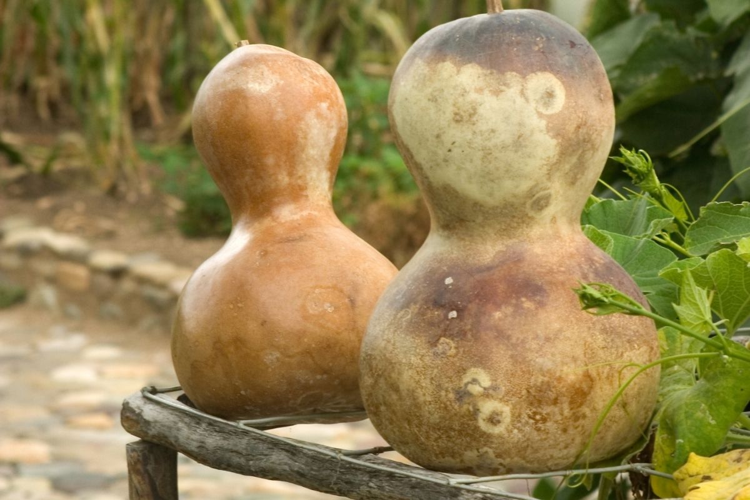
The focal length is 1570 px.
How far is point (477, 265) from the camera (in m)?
1.028
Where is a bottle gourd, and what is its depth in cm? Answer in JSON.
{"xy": [502, 260], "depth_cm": 102.7}
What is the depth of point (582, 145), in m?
1.030
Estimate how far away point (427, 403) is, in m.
1.000
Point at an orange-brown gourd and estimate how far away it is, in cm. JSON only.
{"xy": [274, 249], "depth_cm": 121.2}
